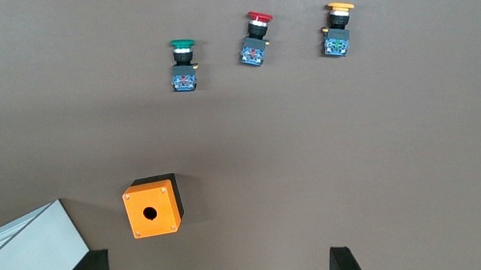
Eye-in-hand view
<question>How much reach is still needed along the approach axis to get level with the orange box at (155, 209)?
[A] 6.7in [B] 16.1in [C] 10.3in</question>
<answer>B</answer>
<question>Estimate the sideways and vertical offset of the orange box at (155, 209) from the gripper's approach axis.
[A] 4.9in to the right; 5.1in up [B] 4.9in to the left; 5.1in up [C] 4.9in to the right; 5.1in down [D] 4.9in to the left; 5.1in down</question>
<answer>D</answer>
